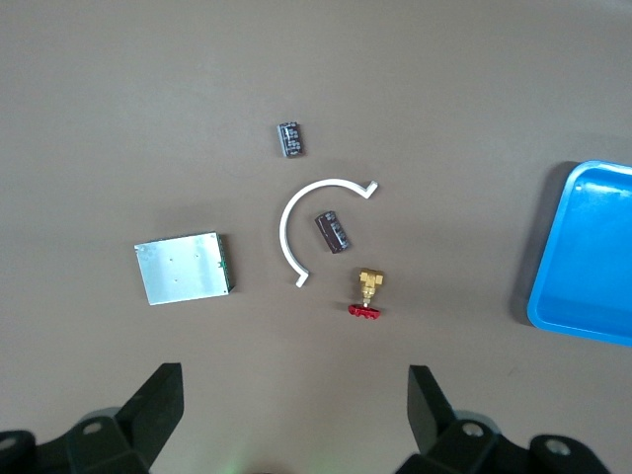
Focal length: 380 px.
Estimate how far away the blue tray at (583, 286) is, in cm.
58.3
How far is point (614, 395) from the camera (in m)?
0.64
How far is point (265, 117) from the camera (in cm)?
57.7
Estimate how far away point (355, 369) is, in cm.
64.9
